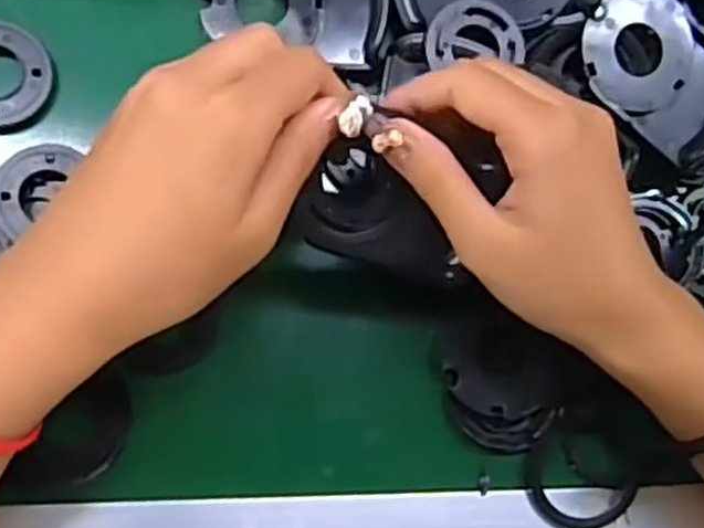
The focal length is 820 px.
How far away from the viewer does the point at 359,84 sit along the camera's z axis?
1.238 feet

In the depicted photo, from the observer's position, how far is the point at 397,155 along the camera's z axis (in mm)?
298

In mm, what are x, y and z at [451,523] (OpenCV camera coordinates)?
(44, 114, 351)

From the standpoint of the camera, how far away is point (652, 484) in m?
0.365

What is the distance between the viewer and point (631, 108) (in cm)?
36.7

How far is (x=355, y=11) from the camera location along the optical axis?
0.375 metres

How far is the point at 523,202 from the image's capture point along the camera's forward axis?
0.293 meters

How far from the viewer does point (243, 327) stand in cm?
35.4

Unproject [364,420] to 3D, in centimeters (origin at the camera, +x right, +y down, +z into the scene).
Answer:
(0.6, 6.8, 35.4)

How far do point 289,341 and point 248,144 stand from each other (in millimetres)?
113

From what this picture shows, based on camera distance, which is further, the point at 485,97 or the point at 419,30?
the point at 419,30

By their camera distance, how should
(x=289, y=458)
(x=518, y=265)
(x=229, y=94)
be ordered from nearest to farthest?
(x=229, y=94) < (x=518, y=265) < (x=289, y=458)

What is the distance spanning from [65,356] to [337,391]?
0.128 metres

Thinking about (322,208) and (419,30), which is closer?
(322,208)

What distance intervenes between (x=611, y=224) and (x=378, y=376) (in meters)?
0.122

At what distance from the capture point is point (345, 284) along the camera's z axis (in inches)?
14.17

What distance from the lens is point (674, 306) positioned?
0.307 metres

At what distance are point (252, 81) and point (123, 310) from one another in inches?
3.33

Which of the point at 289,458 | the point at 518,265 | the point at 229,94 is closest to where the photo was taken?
the point at 229,94

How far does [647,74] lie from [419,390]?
0.174 meters

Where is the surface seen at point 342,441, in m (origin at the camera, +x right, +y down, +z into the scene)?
(-0.004, 0.077, 0.352)

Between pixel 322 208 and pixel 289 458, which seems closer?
pixel 322 208

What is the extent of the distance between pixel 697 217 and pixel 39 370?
293 mm
